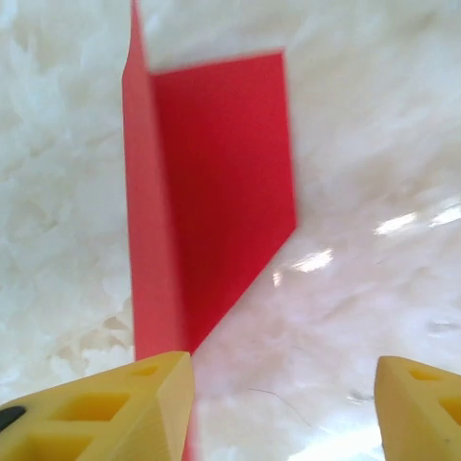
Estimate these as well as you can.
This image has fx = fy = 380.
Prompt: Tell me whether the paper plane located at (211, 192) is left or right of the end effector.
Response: Left.

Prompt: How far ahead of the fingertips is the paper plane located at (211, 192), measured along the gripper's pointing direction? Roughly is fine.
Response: 12 cm.

